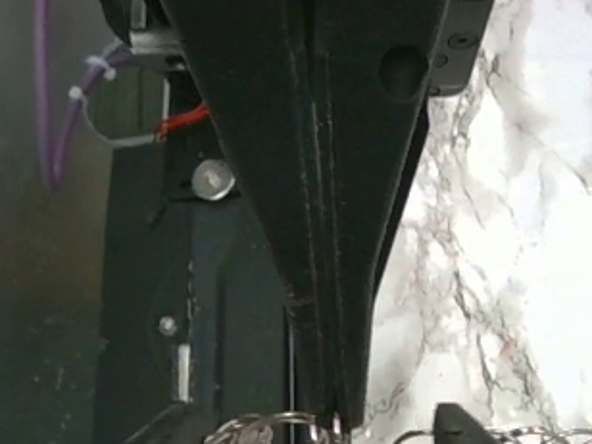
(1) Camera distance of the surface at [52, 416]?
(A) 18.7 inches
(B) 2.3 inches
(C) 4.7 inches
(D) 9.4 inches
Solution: A
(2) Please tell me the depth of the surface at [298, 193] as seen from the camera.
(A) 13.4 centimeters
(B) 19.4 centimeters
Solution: A
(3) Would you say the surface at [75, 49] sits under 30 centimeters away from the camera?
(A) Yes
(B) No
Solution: B
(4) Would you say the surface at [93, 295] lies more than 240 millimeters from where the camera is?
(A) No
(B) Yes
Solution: B
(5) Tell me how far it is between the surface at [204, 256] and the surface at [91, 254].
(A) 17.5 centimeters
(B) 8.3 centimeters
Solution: B
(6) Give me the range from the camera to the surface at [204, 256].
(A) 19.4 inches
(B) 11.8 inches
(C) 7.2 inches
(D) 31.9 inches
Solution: A
